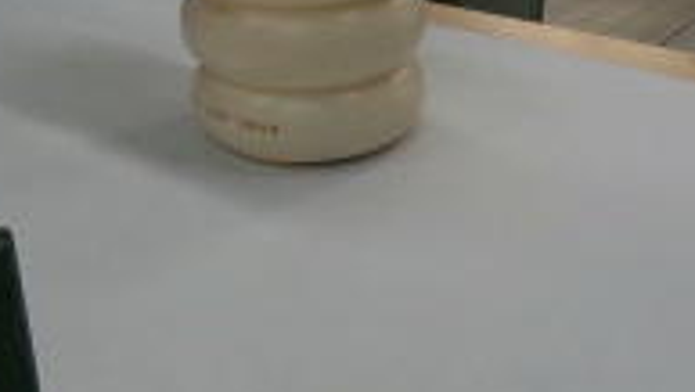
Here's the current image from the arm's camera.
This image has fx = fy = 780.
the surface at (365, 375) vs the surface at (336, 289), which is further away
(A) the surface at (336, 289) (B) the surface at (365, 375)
(A)
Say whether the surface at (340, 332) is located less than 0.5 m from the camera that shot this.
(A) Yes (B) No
(A)
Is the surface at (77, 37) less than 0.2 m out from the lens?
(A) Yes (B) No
(B)
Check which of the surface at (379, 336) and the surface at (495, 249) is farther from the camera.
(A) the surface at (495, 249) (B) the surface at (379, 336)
(A)
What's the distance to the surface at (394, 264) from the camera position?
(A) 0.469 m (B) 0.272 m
(B)
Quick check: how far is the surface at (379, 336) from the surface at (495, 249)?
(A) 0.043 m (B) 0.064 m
(B)
